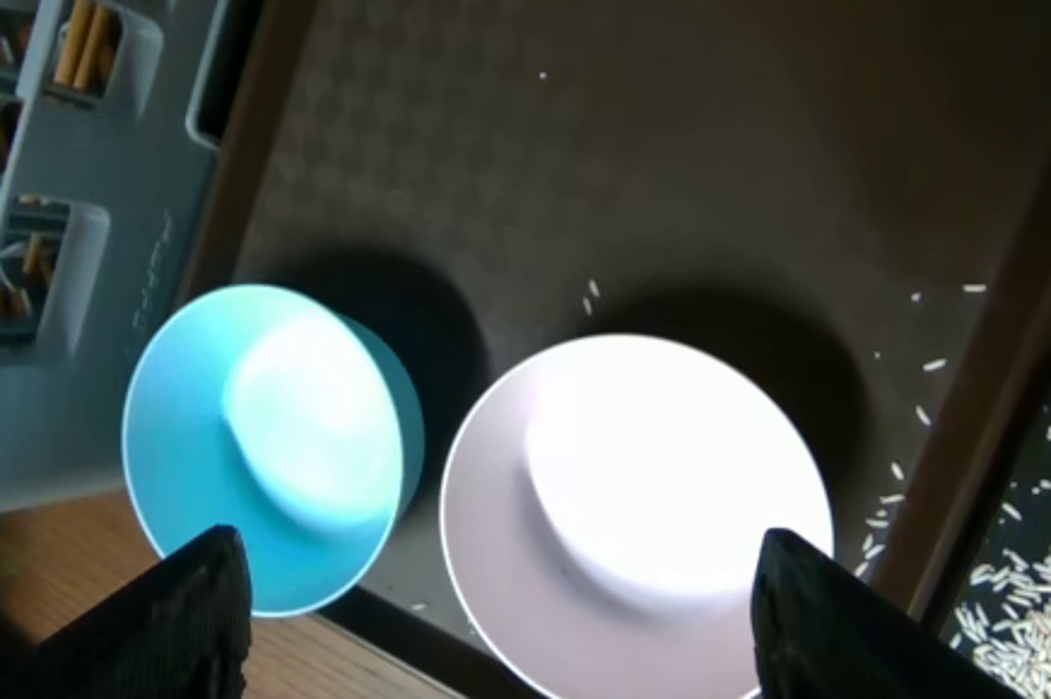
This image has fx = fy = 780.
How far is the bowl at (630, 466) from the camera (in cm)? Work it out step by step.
True size ≈ 12.1 cm
Opposite edges: (543, 691), (712, 358)
Size in the image = sqrt((712 - 543)^2 + (691 - 358)^2) = 373 px
Depth = focal length * true size / size in the image = 780 * 12.1 / 373 = 25.3 cm
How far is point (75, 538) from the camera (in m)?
0.370
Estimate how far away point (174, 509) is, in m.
0.313
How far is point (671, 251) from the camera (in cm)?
27.8
